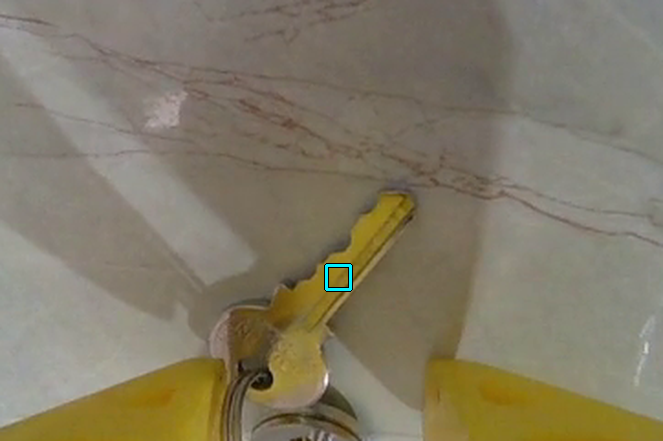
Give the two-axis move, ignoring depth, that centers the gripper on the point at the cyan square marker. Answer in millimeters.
1mm to the right; 20mm up
